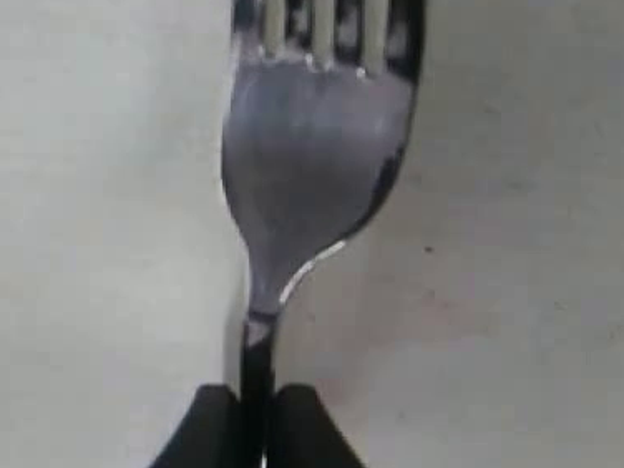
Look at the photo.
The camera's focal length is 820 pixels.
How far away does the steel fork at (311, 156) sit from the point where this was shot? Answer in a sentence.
It's about 106mm away.
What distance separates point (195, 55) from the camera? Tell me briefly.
Estimated at 113mm.
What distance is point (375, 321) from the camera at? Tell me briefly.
Roughly 127mm.
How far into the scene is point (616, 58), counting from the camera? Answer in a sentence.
I'd say 111mm.
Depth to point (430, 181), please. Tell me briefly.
About 118mm from the camera.
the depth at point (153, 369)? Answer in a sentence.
The depth is 132mm.
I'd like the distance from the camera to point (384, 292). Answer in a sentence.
It's roughly 125mm from the lens.
